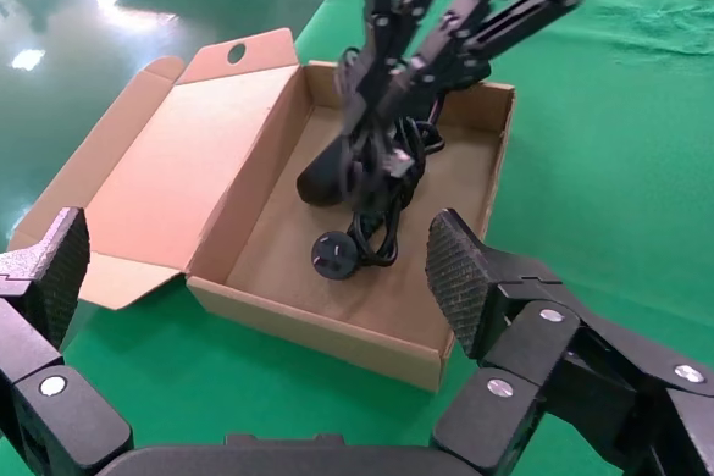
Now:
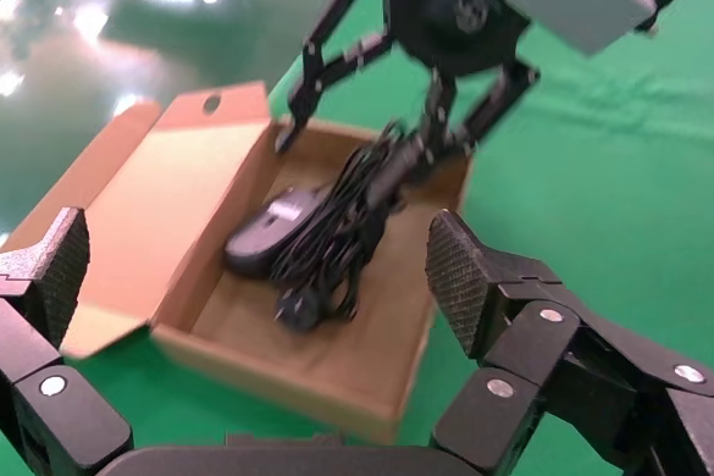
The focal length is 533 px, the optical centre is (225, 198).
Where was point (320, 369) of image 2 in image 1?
[360, 314]
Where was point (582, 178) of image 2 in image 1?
[637, 107]
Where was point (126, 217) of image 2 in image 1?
[154, 172]
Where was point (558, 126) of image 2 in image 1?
[608, 54]
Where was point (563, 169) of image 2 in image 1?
[615, 98]
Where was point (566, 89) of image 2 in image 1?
[617, 14]
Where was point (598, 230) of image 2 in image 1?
[656, 160]
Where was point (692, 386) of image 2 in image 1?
on the gripper
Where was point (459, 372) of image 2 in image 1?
hidden
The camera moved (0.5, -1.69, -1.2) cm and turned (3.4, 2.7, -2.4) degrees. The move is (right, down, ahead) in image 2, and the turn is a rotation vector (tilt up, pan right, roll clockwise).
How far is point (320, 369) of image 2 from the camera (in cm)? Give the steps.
In image 1: (360, 314)
Lens distortion: small
With the camera's turn undone = (360, 314) rotated by (-3.4, -2.7, 2.4) degrees = (330, 351)
Shift in y = 351 - 369 = -18 px
Pixels from centre = 351 - 198 = 153 px
Depth = (focal length × move down - pixels from centre × move ahead) / shift = (533 × (-1.69) - 153 × (-1.2)) / (-18) = (-900.77 - (-183.6)) / (-18) = -717.17 / (-18) = 39.8 cm
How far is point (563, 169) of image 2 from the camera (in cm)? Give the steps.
In image 1: (615, 98)
Lens distortion: small
With the camera's turn undone = (615, 98) rotated by (-3.4, -2.7, 2.4) degrees = (578, 148)
Shift in y = 148 - 169 = -21 px
Pixels from centre = 148 - 198 = -50 px
Depth = (focal length × move down - pixels from centre × move ahead) / shift = (533 × (-1.69) - (-50) × (-1.2)) / (-21) = (-900.77 - 60) / (-21) = -960.77 / (-21) = 45.8 cm
